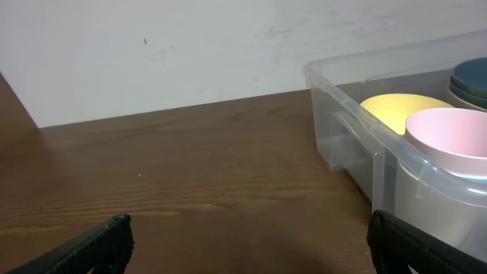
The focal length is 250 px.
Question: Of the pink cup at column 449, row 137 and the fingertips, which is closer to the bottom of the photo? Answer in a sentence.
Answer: The fingertips are nearer the bottom of the photo than the pink cup at column 449, row 137.

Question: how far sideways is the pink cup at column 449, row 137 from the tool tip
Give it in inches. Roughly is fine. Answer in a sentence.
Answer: The lateral move that lines the hand up with the pink cup at column 449, row 137 is 7 inches to the right.

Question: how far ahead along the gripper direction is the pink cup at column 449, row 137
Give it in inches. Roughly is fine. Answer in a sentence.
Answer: To be level with the pink cup at column 449, row 137, the gripper must still advance 4 inches.

